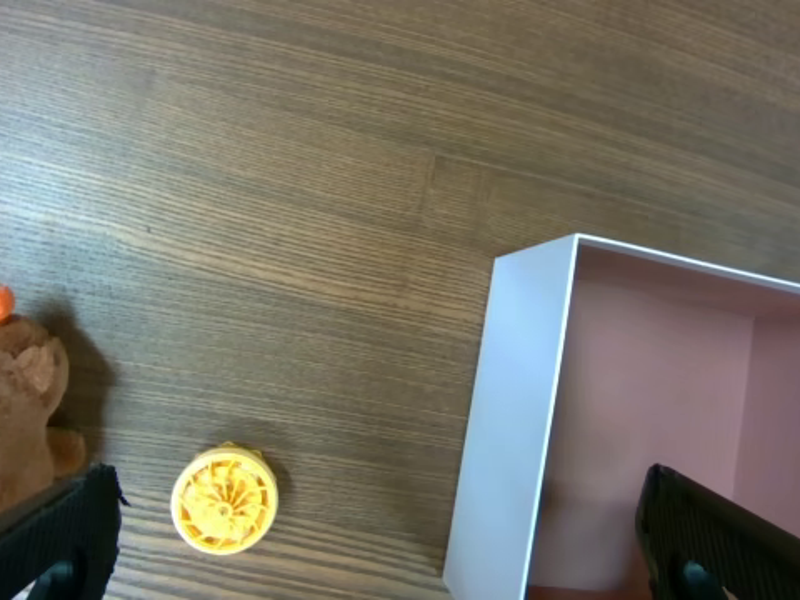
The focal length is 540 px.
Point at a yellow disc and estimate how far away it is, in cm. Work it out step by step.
Position in the image: (224, 497)
Edge pixels: (175, 525), (272, 477)
Size in the image = √((272 - 175)² + (525 - 477)²) = 108 px
Real size ≈ 5.2 cm
Distance from the camera = focal length · real size / size in the image = 540 · 5.2 / 108 = 26.0 cm
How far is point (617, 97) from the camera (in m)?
0.348
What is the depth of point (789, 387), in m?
0.326
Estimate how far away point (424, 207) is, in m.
0.320
